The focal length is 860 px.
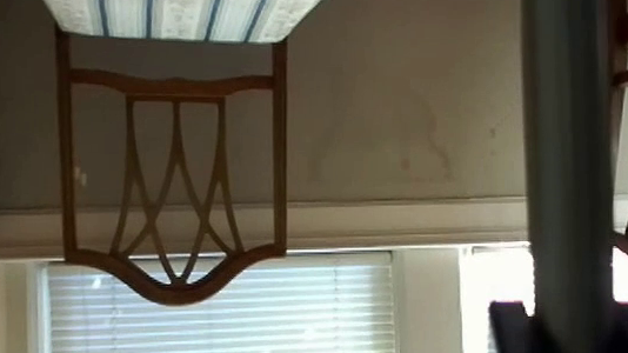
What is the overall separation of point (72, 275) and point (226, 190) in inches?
14.01

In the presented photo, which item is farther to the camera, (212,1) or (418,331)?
(418,331)

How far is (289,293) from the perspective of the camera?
1745 mm

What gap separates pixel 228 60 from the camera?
5.448 ft

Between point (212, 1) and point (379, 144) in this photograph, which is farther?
point (379, 144)

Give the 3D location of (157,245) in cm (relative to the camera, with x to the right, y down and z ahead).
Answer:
(-28.4, 12.9, 162.3)

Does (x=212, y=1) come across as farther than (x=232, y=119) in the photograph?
No

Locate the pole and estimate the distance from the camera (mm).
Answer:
(566, 72), 142 mm

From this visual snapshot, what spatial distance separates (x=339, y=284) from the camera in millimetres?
1753

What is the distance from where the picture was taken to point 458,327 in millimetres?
1720

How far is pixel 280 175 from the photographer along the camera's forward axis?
1.644 metres

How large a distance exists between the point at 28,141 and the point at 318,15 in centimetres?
59.5

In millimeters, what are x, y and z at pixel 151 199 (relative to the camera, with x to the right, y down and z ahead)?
(-295, 45, 1635)

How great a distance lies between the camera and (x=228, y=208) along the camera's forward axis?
1.644m

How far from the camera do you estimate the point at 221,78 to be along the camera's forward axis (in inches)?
64.84

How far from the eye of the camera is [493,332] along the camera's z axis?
0.158 meters

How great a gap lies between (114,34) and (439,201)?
2.243ft
